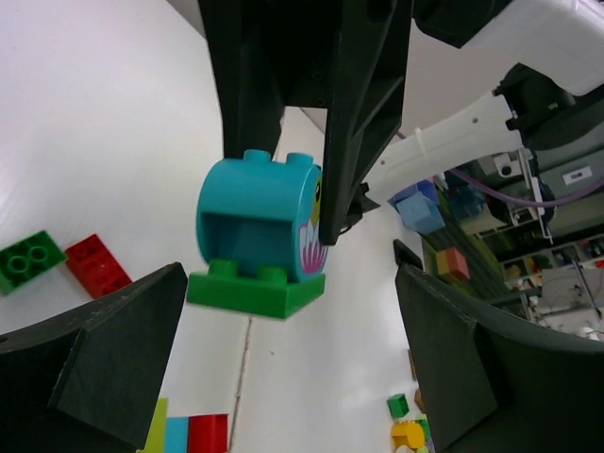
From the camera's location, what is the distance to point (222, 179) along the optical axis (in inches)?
4.54

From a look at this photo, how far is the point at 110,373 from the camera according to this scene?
92mm

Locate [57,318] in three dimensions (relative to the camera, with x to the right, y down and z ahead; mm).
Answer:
(-62, 23, 92)

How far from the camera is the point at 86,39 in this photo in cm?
43.7

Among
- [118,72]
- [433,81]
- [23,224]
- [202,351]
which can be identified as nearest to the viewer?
[23,224]

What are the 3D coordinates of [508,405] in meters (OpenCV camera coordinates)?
(0.038, 0.034, 0.069)

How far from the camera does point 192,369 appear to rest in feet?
1.297

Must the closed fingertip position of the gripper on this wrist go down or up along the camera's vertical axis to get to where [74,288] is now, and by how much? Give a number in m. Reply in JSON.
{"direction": "down", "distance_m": 0.037}

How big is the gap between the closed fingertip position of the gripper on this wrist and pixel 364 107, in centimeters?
7.4

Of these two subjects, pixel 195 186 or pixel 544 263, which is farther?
pixel 544 263

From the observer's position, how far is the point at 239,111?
0.460ft

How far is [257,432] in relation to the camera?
42.5 centimetres

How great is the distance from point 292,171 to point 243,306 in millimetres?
44

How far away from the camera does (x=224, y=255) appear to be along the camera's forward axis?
0.118 metres

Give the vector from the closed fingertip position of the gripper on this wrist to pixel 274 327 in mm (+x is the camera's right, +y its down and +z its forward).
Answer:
(-36, 120, 358)

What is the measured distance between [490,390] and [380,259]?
0.796 metres

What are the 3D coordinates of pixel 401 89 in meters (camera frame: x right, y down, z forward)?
(0.043, -0.062, 0.166)

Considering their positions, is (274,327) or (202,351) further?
(274,327)

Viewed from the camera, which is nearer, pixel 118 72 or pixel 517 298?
pixel 118 72

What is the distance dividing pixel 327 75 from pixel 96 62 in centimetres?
39.0

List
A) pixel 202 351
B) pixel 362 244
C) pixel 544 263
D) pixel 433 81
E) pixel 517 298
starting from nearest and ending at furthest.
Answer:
1. pixel 202 351
2. pixel 433 81
3. pixel 362 244
4. pixel 517 298
5. pixel 544 263

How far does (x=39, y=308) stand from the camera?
1.003 feet

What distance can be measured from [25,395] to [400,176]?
46.4cm

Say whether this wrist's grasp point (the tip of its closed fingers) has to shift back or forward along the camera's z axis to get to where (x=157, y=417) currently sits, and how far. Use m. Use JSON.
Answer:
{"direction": "forward", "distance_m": 0.168}

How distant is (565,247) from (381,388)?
5.387 m

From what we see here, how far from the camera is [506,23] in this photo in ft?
0.842

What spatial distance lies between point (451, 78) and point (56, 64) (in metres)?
0.643
